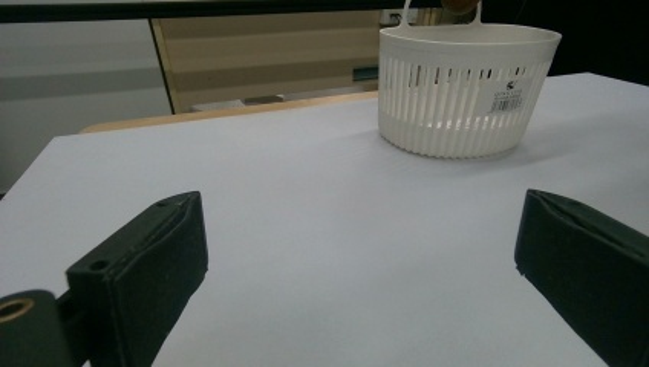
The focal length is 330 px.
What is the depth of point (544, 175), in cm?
28.3
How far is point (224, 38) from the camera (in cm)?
127.8
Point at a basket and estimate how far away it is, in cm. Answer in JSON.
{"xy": [463, 92], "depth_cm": 26.8}
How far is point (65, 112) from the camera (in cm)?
117.3
